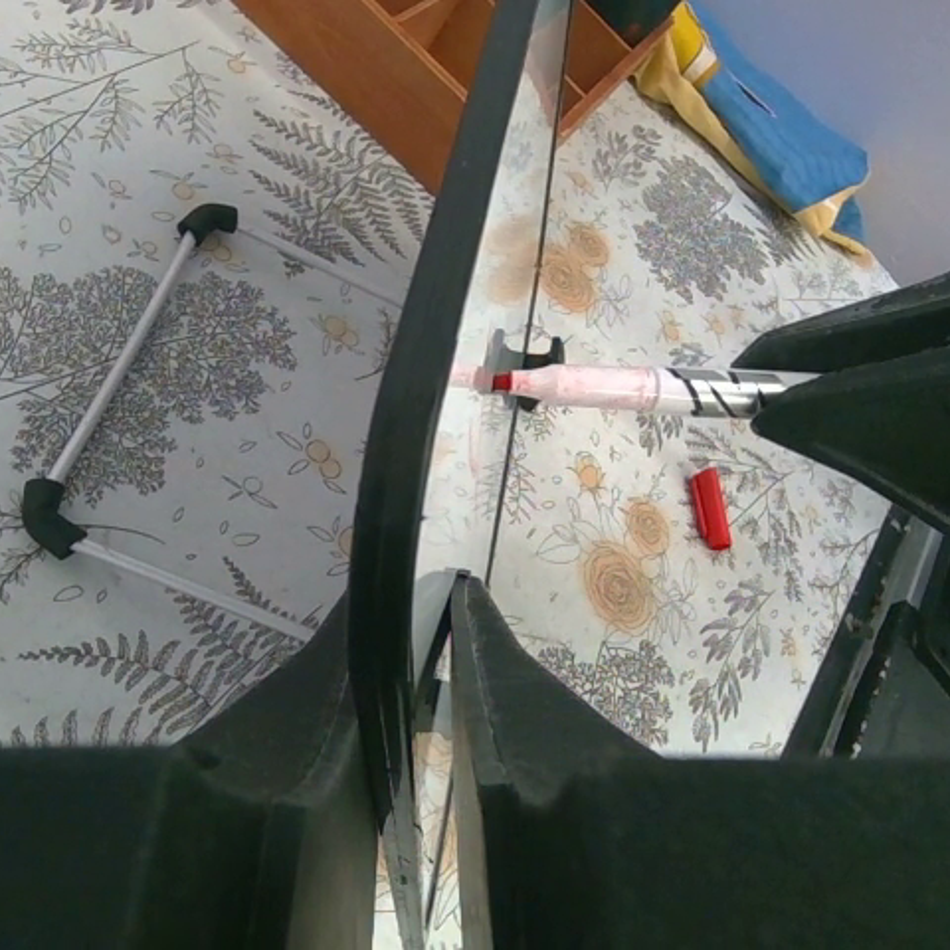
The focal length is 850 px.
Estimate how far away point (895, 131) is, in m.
0.70
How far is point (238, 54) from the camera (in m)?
0.39
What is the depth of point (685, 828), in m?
0.03
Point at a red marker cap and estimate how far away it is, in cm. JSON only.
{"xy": [703, 483], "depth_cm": 42.2}
